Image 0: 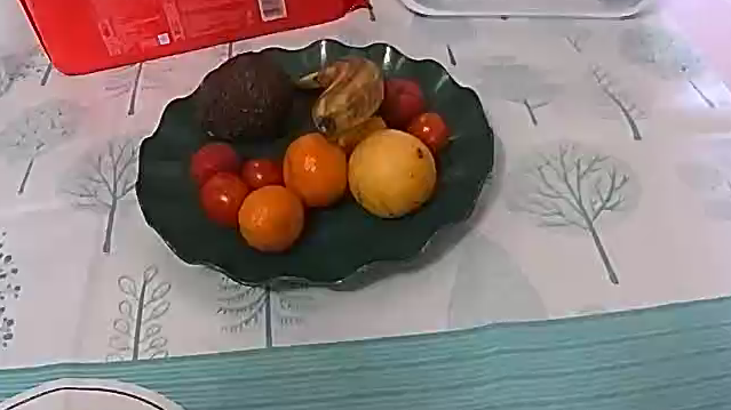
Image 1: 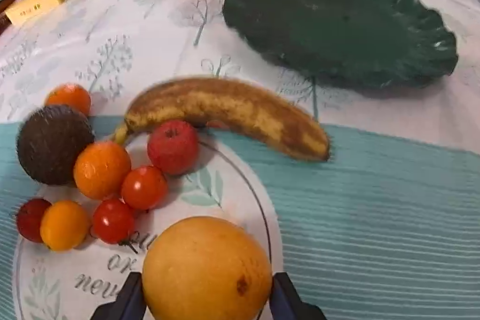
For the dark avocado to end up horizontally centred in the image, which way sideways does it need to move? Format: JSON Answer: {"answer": "right"}
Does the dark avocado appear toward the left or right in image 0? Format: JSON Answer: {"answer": "left"}
